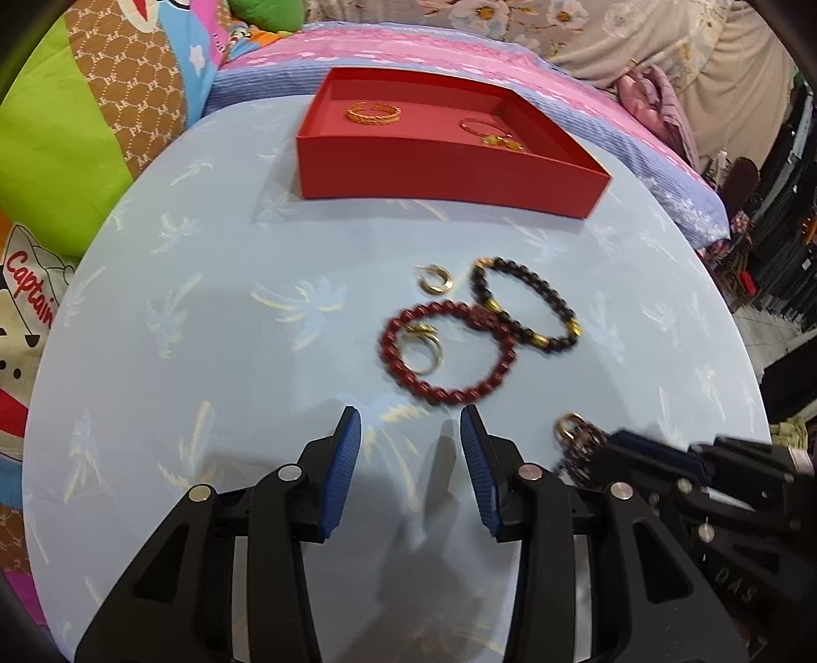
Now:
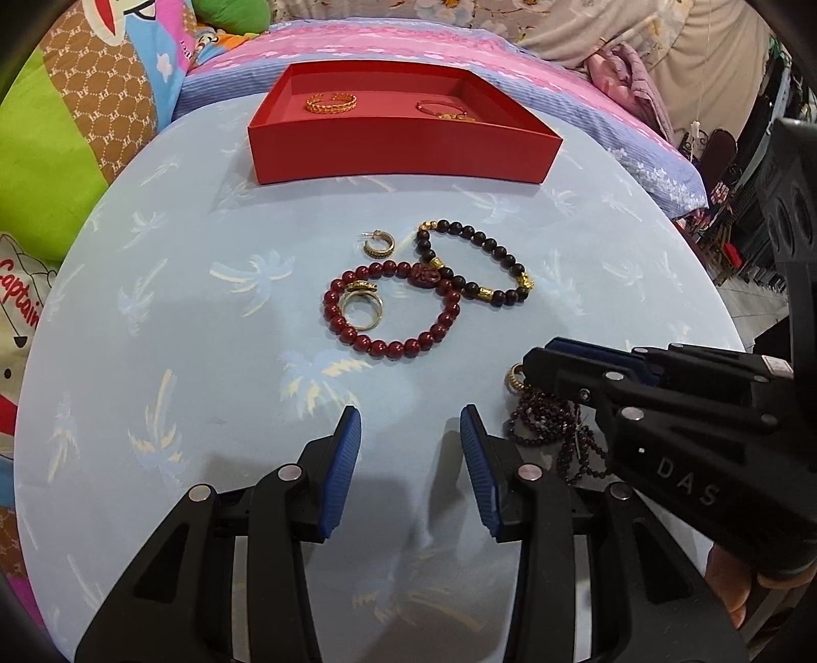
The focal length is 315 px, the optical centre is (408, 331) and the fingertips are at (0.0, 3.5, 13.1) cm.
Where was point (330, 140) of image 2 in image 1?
[384, 160]
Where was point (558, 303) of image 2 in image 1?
[604, 350]
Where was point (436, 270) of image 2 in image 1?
[494, 314]
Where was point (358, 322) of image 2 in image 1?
[416, 365]
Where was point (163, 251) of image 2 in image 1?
[197, 263]
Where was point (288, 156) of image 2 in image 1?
[337, 172]
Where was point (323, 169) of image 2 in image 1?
[373, 189]
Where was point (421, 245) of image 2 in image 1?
[478, 285]
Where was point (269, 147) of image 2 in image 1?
[318, 160]
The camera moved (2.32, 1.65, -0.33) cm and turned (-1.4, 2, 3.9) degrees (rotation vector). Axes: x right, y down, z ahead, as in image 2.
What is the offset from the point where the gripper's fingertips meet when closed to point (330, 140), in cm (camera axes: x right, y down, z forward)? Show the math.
Same point in image 1: (384, 160)
Lens distortion: too large to triangulate
Depth ≈ 17.6 cm
Right of the camera ≈ -5.2 cm
Down from the camera ≈ -12.7 cm
Offset = (right, down, depth) − fingertips = (-5.2, -12.7, 17.6) − (0.0, 3.5, 13.1) = (-5.2, -16.2, 4.5) cm
Between the fingers? no
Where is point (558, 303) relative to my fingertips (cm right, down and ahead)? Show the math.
Same point in image 1: (604, 350)
Lens distortion: too large to triangulate
Depth ≈ 17.3 cm
Right of the camera ≈ 9.0 cm
Down from the camera ≈ -1.7 cm
Offset = (right, down, depth) − fingertips = (9.0, -1.7, 17.3) − (0.0, 3.5, 13.1) = (9.0, -5.2, 4.2) cm
Between the fingers? no
